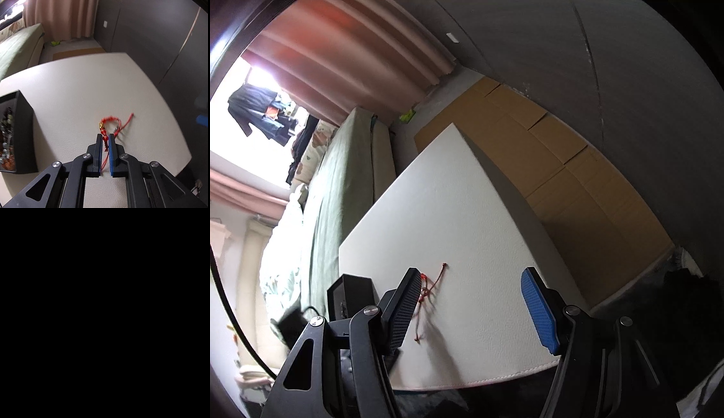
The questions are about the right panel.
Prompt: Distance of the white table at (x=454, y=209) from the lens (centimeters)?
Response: About 25.1cm.

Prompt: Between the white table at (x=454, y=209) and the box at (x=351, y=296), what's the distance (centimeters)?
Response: It's about 22.6cm.

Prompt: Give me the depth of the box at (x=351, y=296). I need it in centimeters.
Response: 27.0cm, roughly.

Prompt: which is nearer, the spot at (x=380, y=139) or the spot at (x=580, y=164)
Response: the spot at (x=580, y=164)

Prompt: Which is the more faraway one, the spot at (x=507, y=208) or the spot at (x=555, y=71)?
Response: The spot at (x=555, y=71).

